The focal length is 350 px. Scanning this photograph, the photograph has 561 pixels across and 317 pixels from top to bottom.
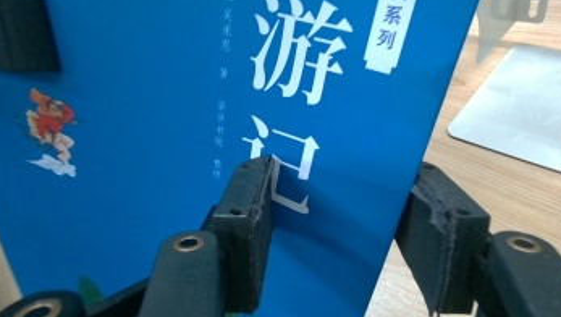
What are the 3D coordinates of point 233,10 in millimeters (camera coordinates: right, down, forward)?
(-12, -40, 96)

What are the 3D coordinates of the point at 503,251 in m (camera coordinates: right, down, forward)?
(0.041, 0.017, 0.062)

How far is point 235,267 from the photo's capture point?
2.78 inches

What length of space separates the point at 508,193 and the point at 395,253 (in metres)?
0.085

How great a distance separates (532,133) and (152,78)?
0.258 m

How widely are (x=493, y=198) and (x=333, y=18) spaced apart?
20.5 centimetres

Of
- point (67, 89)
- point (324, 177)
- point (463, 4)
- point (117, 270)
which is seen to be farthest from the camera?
point (117, 270)

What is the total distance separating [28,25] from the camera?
106 millimetres

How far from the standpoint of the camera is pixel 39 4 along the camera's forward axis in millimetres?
107

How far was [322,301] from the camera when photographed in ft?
0.351

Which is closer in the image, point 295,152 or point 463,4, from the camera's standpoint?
point 463,4

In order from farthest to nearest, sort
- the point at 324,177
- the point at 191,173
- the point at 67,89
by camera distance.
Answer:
the point at 67,89 > the point at 191,173 > the point at 324,177

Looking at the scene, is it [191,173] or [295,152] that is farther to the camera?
[191,173]

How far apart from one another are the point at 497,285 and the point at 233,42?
3.38 inches

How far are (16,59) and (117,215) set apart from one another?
0.224 feet

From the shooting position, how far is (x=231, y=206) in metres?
0.072

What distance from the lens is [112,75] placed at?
121 mm

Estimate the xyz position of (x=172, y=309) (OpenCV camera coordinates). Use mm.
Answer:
(-16, 22, 52)

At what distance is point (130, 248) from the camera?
0.522ft

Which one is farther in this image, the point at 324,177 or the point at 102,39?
the point at 102,39

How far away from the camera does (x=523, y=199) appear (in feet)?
0.703

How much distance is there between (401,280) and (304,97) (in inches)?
6.49

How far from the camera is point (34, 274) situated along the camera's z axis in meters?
0.208
